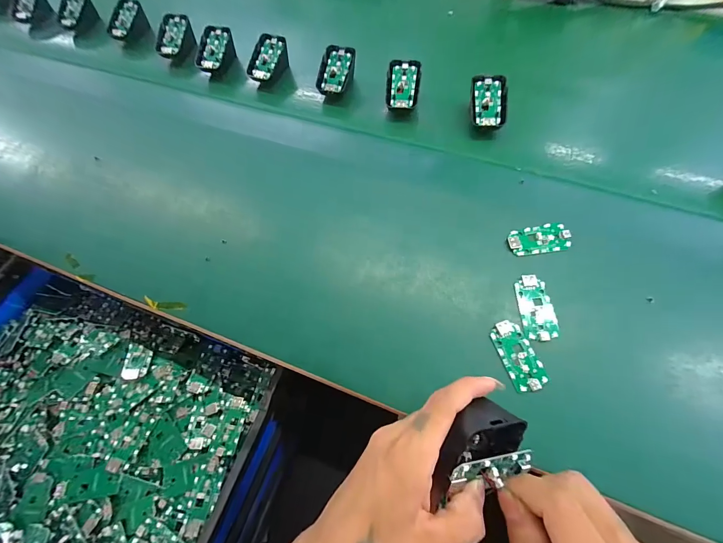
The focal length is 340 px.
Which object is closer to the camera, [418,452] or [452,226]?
[418,452]

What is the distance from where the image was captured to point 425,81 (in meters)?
1.047

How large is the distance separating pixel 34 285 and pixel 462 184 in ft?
2.053

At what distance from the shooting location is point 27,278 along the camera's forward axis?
0.492 metres

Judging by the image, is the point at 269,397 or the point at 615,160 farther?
the point at 615,160

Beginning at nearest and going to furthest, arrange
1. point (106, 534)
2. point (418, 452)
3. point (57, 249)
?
point (418, 452) → point (106, 534) → point (57, 249)

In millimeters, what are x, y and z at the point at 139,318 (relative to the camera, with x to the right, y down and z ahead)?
(-305, 64, 460)

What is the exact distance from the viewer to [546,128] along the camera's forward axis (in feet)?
2.372

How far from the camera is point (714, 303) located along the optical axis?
0.323 metres

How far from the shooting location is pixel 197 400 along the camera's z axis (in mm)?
414

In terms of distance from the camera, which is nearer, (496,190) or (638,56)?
(496,190)

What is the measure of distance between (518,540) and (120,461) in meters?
0.417

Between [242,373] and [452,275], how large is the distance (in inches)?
11.56

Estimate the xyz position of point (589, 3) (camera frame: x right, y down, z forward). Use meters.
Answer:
(0.377, -0.442, 0.556)

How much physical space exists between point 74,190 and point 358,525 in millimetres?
512

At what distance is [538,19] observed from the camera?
1.943 feet

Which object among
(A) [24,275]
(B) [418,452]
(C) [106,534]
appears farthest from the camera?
(A) [24,275]

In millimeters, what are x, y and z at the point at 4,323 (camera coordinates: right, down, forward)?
(-503, 73, 473)

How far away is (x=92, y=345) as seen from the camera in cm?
43.6

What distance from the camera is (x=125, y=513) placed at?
365mm

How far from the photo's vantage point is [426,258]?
14.31 inches

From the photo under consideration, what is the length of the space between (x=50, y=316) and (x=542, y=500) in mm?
622

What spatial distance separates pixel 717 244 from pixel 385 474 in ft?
1.337
